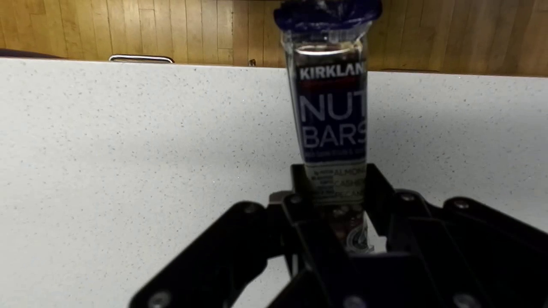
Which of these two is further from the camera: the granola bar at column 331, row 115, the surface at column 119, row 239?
The surface at column 119, row 239
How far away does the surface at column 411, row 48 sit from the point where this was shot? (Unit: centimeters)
Roughly 116.0 cm
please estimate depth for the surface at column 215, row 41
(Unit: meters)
Roughly 1.207 m
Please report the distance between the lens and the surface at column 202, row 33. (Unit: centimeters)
Roughly 120.0 cm
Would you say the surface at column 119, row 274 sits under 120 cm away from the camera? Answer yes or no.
Yes
